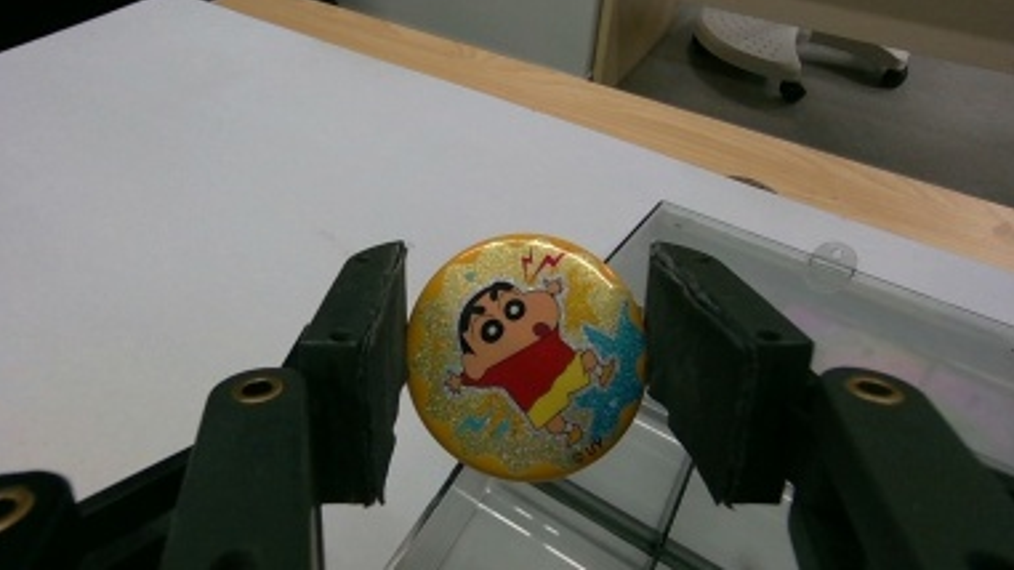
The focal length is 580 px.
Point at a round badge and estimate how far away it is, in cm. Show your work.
Position in the image: (525, 344)
Edges: (526, 235), (526, 478)
Size in the image = 478 − 235 = 243 px
Real size ≈ 3.8 cm
Distance = focal length × real size ÷ size in the image = 580 × 3.8 ÷ 243 = 9.1 cm
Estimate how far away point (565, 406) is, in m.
0.088
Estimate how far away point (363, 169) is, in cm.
34.9
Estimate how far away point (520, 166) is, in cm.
35.2
